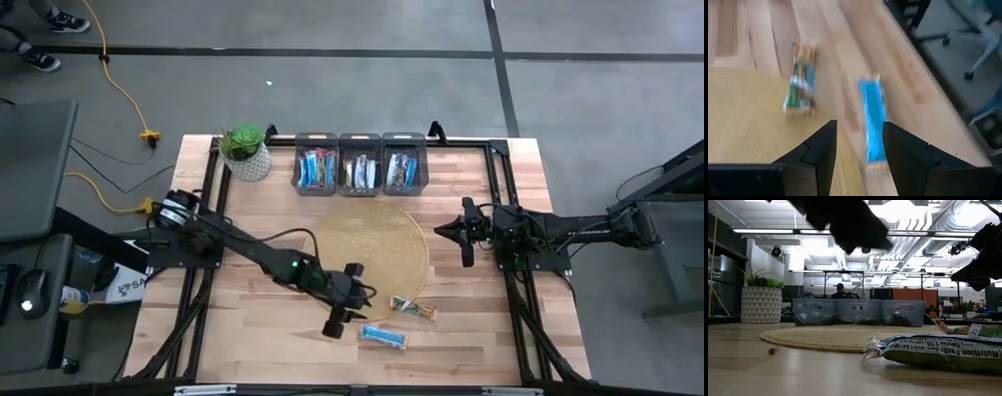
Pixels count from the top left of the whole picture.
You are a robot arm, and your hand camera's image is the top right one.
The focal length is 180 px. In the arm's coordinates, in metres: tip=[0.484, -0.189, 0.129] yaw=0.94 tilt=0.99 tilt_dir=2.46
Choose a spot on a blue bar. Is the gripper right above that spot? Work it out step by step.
Blue bar: pixel (873, 126)
Spot straight below the gripper: (849, 175)
Offset right in the picture ≈ 0.027 m
Offset up in the picture ≈ 0.052 m
Picture right, in the arm's axes = (cos(yaw), sin(yaw)) = (cos(0.94), sin(0.94)) = (0.590, 0.808)
Picture up, in the arm's axes = (-sin(yaw), cos(yaw)) = (-0.808, 0.590)
Move = offset right * picture right + offset up * picture up = 0.027 * (0.590, 0.808) + 0.052 * (-0.808, 0.590) = (-0.026, 0.052) m
New position = tip + move = (0.484, -0.189) + (-0.026, 0.052) = (0.458, -0.137) m
Length of the move = sqrt((-0.026)^2 + 0.052^2) = 0.058 m
Lined up (within 0.02 m)? 0.058 >= 0.02, so no
